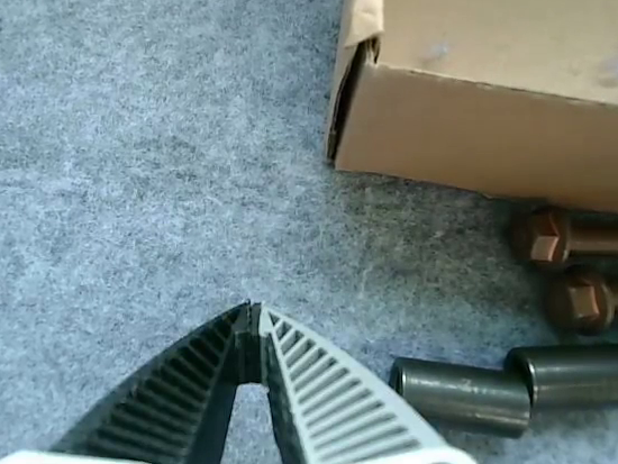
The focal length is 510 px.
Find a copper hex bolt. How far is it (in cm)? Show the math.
Location: (583, 300)
Edge pixels: (582, 334), (598, 274)
Span in the image = √((598 - 582)² + (334 - 274)²) = 62 px
Real span ≈ 1.7 cm
Distance from the camera = focal length × real span / span in the image = 510 × 1.7 / 62 = 14.0 cm
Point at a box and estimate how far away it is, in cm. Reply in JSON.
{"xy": [510, 115], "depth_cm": 10.8}
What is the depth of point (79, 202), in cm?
15.9
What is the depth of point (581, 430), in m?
0.14
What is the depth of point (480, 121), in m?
0.11
